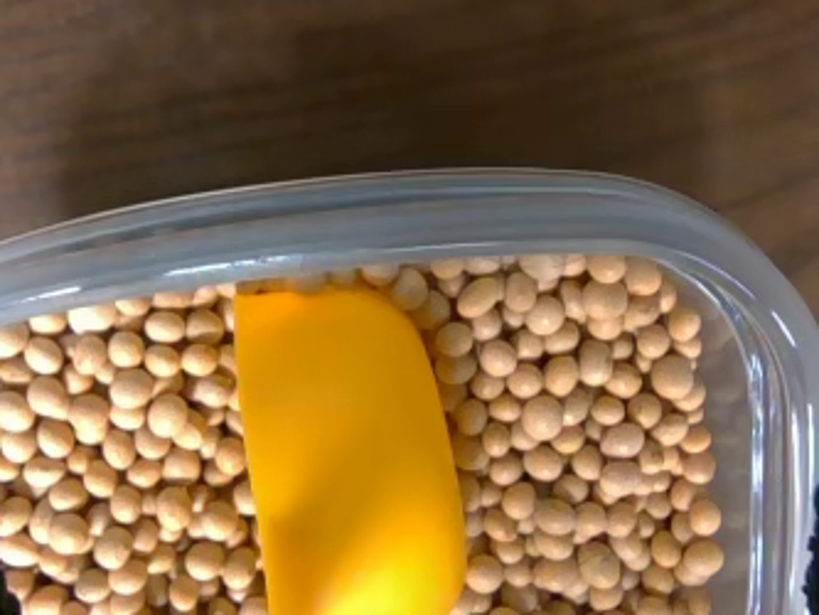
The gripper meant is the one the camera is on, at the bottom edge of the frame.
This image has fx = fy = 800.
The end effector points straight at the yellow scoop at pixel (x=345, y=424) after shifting 0.6 centimeters left and 0.1 centimeters up.
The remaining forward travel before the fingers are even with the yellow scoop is 3.5 centimeters.
